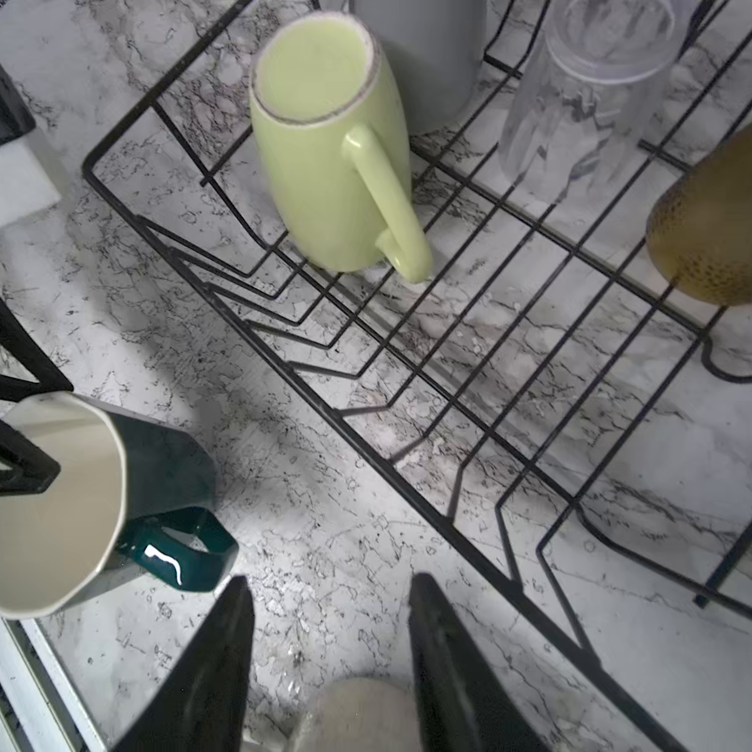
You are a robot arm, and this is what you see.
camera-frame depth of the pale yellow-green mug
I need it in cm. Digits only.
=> 17.9
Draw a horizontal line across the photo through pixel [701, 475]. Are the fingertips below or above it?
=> below
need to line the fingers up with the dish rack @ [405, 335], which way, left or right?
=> right
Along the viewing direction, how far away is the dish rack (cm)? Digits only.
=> 27.7
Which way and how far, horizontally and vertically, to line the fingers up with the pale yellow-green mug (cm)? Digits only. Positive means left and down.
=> 0.1, -9.1
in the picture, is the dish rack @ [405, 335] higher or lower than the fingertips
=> higher
